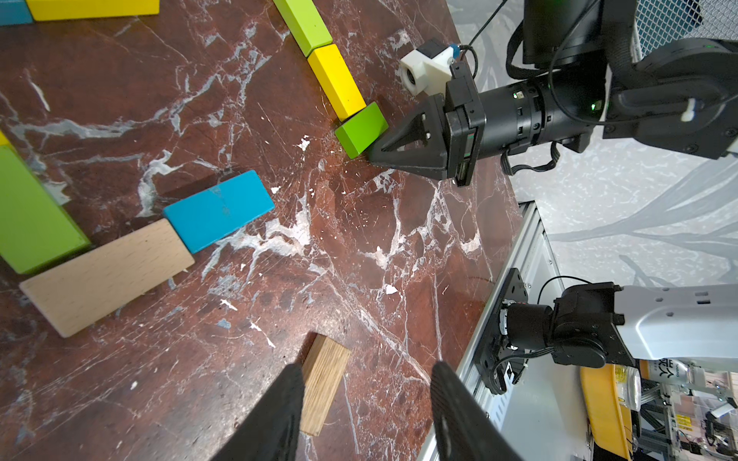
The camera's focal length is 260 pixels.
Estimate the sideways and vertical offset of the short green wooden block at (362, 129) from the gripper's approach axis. left: 0.5 centimeters, then up: 5.5 centimeters
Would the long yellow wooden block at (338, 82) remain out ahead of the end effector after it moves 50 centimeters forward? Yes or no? no
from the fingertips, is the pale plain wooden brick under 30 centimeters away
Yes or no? yes
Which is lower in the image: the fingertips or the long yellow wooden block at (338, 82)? the fingertips
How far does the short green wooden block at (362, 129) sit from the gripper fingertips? 21.8 centimeters
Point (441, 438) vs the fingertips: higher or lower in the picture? lower
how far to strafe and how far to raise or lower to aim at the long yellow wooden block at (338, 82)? left: 2.8 centimeters, then up: 9.4 centimeters
